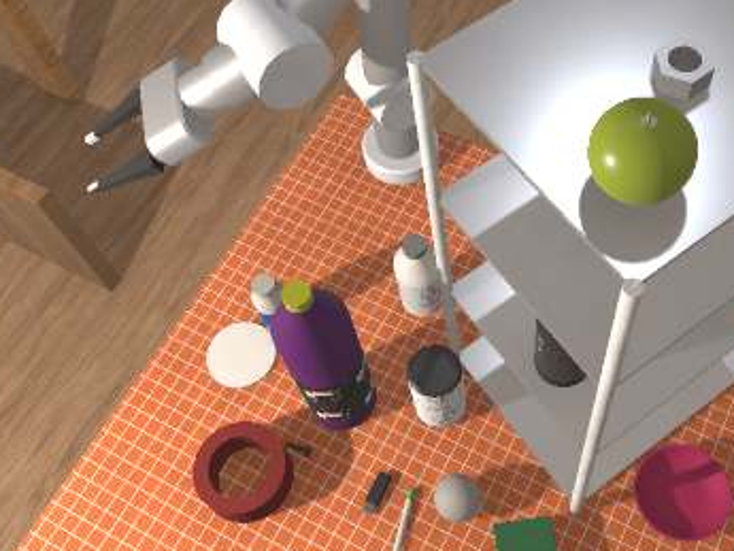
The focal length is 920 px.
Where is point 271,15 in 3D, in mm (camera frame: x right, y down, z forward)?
(-95, -260, 921)

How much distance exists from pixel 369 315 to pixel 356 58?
349 mm

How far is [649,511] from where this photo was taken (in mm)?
1086

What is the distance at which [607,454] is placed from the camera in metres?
1.128

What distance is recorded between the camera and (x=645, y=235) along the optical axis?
59.8cm

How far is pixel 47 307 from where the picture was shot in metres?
2.424

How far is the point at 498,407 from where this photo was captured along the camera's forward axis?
1.175 meters

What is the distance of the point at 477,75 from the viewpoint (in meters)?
0.678

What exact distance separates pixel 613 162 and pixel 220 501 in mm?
735

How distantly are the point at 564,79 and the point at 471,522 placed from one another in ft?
2.090

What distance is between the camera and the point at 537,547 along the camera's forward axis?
106.6cm

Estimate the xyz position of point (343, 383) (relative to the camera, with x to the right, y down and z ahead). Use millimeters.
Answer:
(-26, 124, 1070)

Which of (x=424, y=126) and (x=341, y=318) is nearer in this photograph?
(x=424, y=126)

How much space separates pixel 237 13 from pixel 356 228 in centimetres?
46.1

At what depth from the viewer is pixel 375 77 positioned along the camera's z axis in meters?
1.184
